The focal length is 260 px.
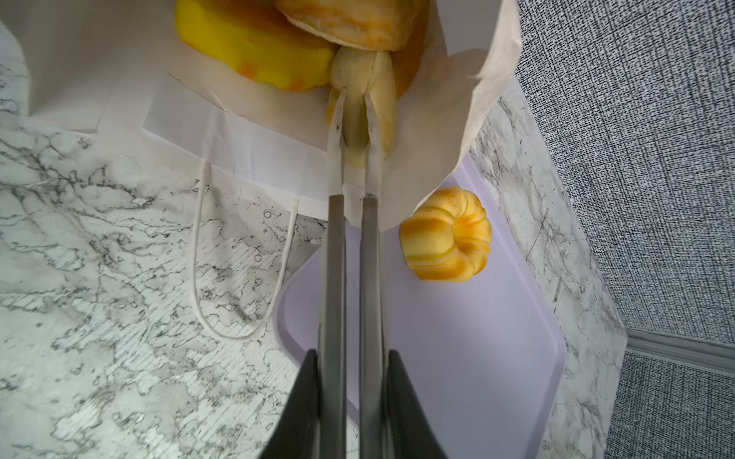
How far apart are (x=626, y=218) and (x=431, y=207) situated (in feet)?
1.495

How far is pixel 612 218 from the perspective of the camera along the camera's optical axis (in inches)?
18.01

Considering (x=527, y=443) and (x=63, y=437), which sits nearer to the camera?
(x=63, y=437)

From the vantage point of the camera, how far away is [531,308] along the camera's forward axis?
362mm

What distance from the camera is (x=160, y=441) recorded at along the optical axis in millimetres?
152

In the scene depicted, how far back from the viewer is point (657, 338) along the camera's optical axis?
0.543 meters

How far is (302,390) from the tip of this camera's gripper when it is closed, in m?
0.026

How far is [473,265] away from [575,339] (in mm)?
353

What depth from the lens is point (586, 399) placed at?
432 millimetres

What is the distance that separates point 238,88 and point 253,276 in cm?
12.9

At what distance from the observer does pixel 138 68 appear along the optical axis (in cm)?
15.9

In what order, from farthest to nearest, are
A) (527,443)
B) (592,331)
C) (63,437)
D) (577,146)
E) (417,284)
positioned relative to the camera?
(592,331) → (577,146) → (527,443) → (417,284) → (63,437)

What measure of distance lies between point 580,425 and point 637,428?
8.24 inches

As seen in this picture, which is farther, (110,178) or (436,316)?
(436,316)

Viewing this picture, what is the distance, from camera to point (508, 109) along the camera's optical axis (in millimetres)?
376

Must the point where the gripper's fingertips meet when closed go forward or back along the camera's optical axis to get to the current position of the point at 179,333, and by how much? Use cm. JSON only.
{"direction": "forward", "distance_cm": 6.7}

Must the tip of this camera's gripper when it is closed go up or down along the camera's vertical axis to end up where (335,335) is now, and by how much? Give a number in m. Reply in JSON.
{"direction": "up", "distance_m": 0.019}

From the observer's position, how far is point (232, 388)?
0.568 feet

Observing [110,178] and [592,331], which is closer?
[110,178]

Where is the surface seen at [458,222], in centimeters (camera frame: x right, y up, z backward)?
(9.6, -0.1, -24.4)

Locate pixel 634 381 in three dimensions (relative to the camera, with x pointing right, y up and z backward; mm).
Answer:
(585, -317, -542)

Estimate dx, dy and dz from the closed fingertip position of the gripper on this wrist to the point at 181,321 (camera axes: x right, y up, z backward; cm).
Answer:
(-10.9, -0.9, -6.7)

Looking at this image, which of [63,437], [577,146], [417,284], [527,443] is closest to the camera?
[63,437]

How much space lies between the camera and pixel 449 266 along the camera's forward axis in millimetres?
223

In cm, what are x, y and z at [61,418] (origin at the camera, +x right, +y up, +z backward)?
(-15.3, -9.6, -13.3)

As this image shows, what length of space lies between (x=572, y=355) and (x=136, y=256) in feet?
1.907
